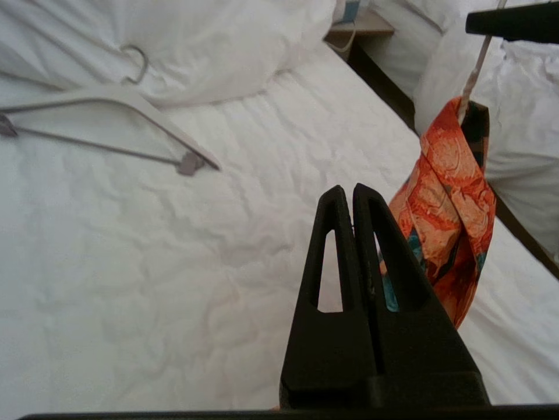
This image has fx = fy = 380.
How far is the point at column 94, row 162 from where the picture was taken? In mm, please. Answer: 735 mm
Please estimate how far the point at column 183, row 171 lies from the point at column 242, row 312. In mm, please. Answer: 321 mm
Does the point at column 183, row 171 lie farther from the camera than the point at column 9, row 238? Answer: Yes
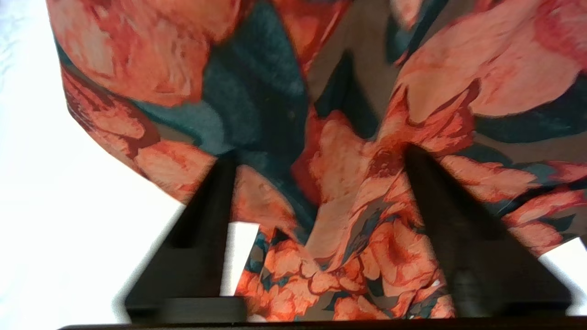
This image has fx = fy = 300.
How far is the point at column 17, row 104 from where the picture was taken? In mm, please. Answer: 574 mm
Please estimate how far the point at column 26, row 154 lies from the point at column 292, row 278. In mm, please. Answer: 528 mm
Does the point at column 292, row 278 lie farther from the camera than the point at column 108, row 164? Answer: No
